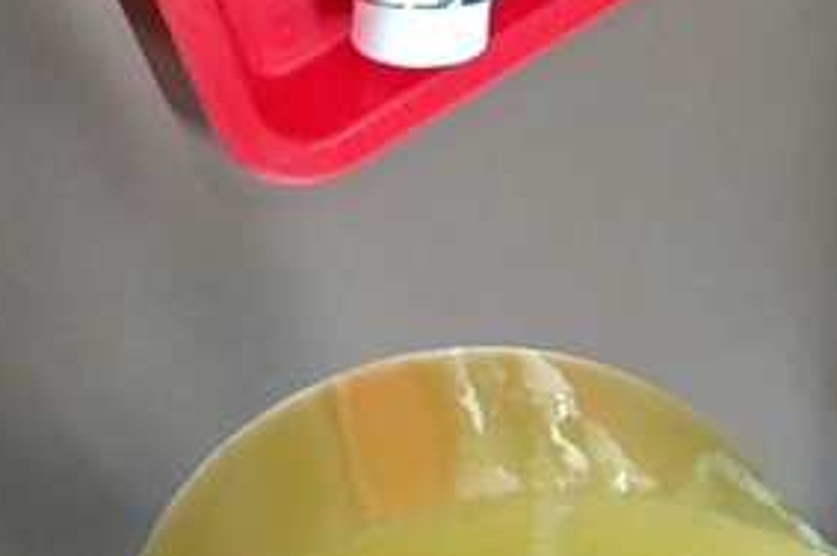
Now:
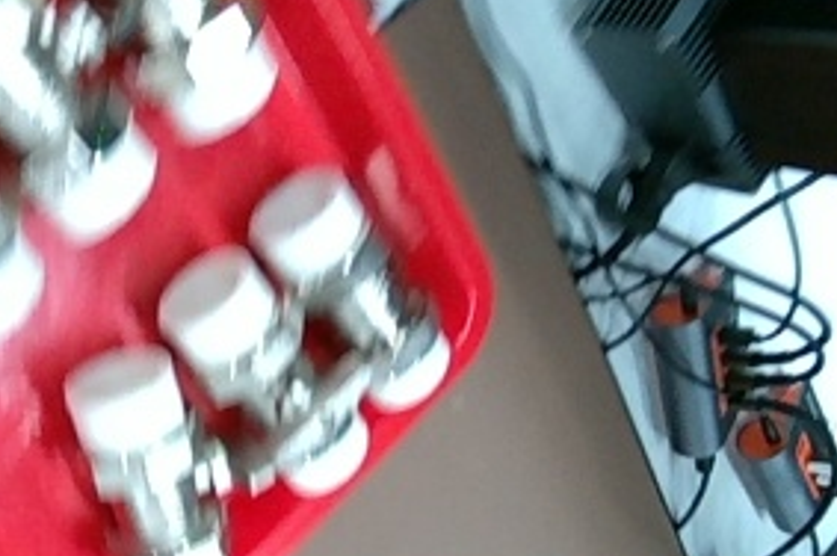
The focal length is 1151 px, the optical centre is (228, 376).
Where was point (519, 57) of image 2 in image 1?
out of view
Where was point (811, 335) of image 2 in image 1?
out of view
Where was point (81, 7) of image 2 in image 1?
out of view
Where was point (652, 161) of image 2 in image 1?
out of view
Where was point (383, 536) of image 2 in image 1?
[629, 94]
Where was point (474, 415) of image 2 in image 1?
out of view
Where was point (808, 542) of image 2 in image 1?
out of view
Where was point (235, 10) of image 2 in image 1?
out of view
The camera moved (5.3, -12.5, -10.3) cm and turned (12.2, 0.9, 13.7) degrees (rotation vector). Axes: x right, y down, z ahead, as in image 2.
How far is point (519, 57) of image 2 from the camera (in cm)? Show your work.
Match in image 1: out of view, so can't triangulate
Depth ≈ 52.7 cm
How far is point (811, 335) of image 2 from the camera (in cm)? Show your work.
Match in image 1: out of view, so can't triangulate
Depth ≈ 68.3 cm
